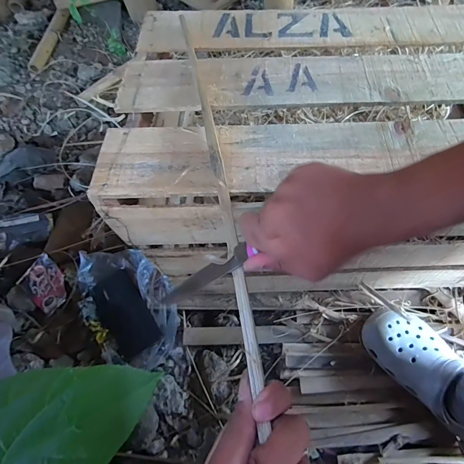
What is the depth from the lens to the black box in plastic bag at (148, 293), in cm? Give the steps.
Edge pixels: (81, 252), (174, 348)
Physical span across the line of sight ≈ 26.3 cm
Apparent span = √((174 - 81)² + (348 - 252)²) = 134 px
Focal length ≈ 320 px
Distance = focal length × physical span / apparent span = 320 × 26.3 / 134 = 62.8 cm
